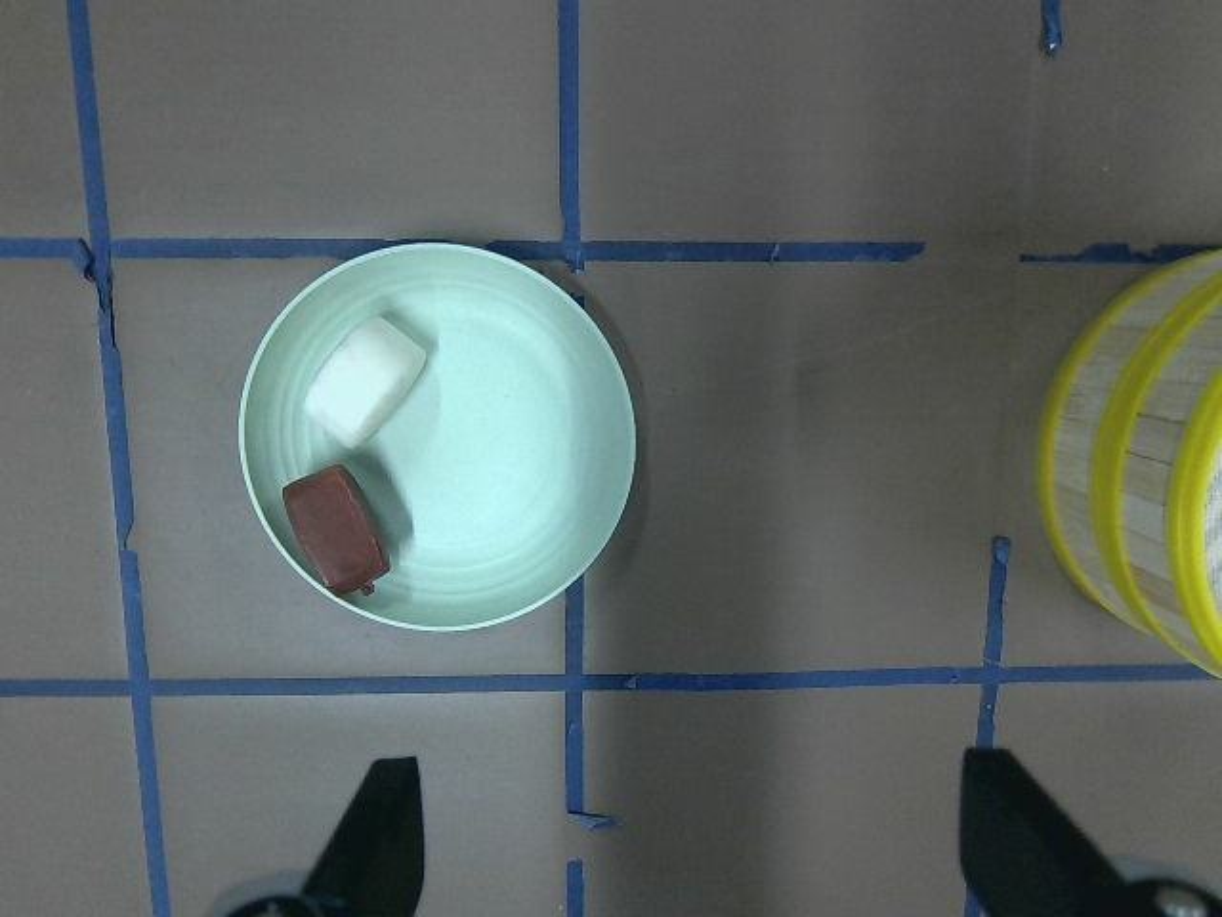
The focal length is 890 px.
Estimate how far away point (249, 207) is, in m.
0.45
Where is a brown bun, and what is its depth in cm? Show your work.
Pixel: (337, 528)
Endpoints: (309, 476), (367, 592)
Apparent size = sqrt((367 - 309)^2 + (592 - 476)^2) = 130 px
Actual size ≈ 6.7 cm
Distance from the camera = focal length * actual size / apparent size = 890 * 6.7 / 130 = 45.9 cm
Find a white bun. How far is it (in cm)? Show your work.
Pixel: (369, 379)
Endpoints: (327, 432), (402, 331)
Apparent size = sqrt((402 - 327)^2 + (432 - 331)^2) = 126 px
Actual size ≈ 6.4 cm
Distance from the camera = focal length * actual size / apparent size = 890 * 6.4 / 126 = 45.2 cm
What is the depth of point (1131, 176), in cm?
45.8
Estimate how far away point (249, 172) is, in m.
0.45
